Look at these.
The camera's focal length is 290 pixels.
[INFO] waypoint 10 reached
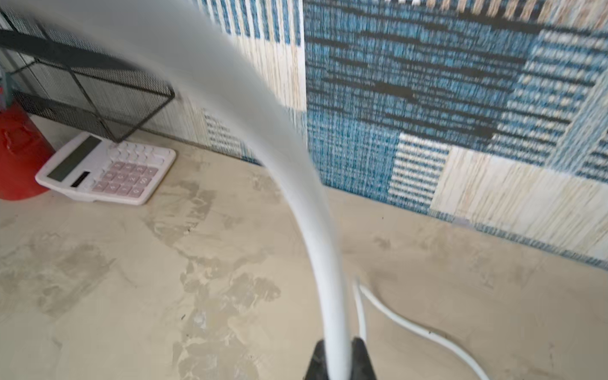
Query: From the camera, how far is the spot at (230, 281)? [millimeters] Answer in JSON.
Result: {"estimate_mm": 369}
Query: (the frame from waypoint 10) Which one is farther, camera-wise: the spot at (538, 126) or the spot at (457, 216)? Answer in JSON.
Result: {"estimate": "spot at (457, 216)"}
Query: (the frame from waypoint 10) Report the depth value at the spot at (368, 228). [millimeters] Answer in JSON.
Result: {"estimate_mm": 410}
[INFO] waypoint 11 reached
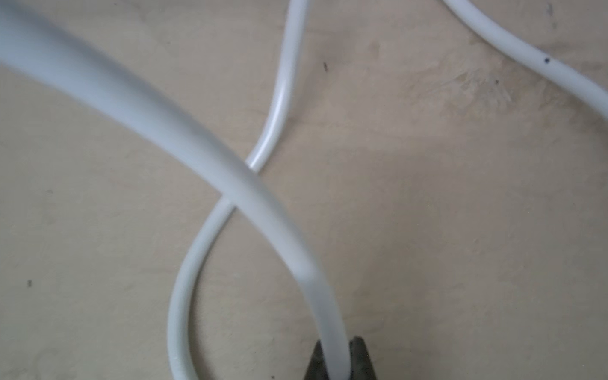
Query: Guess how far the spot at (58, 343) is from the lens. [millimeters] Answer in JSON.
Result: {"estimate_mm": 133}
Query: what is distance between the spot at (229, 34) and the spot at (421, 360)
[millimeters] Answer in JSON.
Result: {"estimate_mm": 164}
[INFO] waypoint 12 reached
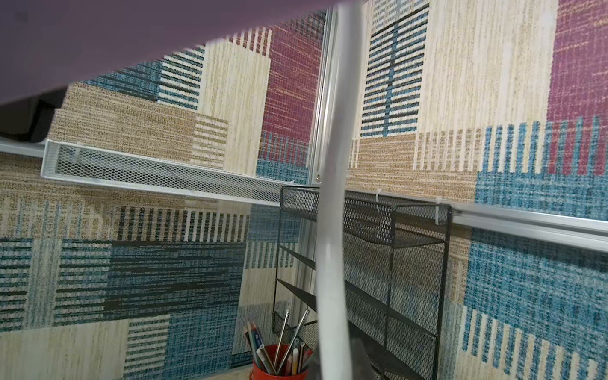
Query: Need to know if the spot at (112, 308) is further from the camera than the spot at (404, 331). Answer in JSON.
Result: {"estimate": true}
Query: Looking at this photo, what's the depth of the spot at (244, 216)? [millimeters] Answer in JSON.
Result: {"estimate_mm": 700}
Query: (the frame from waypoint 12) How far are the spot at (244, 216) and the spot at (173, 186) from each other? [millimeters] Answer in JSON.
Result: {"estimate_mm": 171}
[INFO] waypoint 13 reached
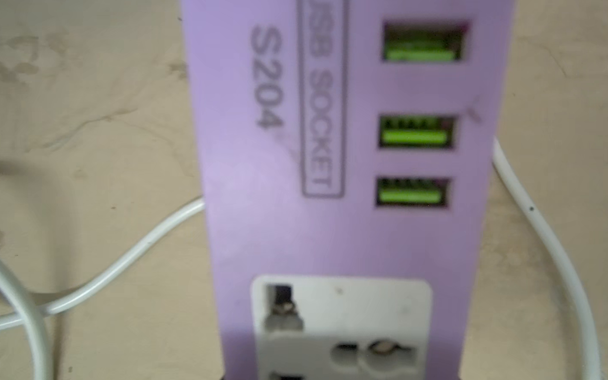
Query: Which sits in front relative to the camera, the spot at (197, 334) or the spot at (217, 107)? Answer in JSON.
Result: {"estimate": "spot at (217, 107)"}
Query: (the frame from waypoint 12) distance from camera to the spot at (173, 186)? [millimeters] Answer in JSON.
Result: {"estimate_mm": 583}
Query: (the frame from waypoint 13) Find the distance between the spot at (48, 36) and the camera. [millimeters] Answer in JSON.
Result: {"estimate_mm": 248}
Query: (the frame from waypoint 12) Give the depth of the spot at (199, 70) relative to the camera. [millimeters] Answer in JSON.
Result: {"estimate_mm": 632}
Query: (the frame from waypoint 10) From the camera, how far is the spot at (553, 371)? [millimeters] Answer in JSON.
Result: {"estimate_mm": 267}
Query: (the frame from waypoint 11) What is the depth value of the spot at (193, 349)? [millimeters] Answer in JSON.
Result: {"estimate_mm": 124}
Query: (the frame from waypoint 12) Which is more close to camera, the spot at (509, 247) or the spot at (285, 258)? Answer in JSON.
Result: {"estimate": "spot at (509, 247)"}
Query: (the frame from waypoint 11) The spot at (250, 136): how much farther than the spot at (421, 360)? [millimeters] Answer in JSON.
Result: {"estimate_mm": 30}
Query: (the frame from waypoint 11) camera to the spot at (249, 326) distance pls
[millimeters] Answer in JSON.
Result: {"estimate_mm": 122}
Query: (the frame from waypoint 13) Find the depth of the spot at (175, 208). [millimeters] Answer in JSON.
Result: {"estimate_mm": 193}
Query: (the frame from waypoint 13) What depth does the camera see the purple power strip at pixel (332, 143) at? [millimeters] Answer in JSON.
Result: {"estimate_mm": 51}
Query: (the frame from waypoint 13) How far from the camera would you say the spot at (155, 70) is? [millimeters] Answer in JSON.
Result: {"estimate_mm": 225}
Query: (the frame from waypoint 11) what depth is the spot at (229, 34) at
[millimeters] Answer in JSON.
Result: {"estimate_mm": 151}
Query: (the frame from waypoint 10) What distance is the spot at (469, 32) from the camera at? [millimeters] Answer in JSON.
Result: {"estimate_mm": 283}
